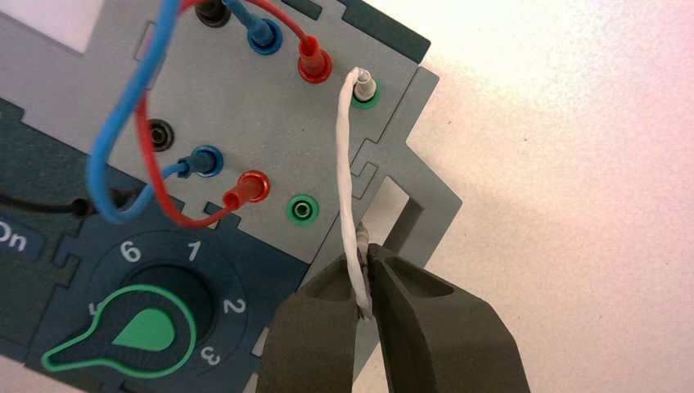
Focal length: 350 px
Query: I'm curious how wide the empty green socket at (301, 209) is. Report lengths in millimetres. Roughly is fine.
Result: 14 mm.
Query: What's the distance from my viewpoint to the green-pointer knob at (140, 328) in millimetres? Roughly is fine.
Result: 140 mm.
